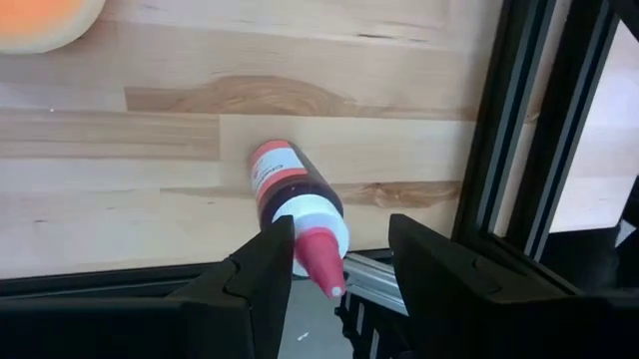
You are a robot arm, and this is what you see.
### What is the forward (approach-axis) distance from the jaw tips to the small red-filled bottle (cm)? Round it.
Along the tool axis, the small red-filled bottle sits beyond the tool tip by 2 cm.

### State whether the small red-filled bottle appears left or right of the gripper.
Relative to the gripper, the small red-filled bottle is on the left.

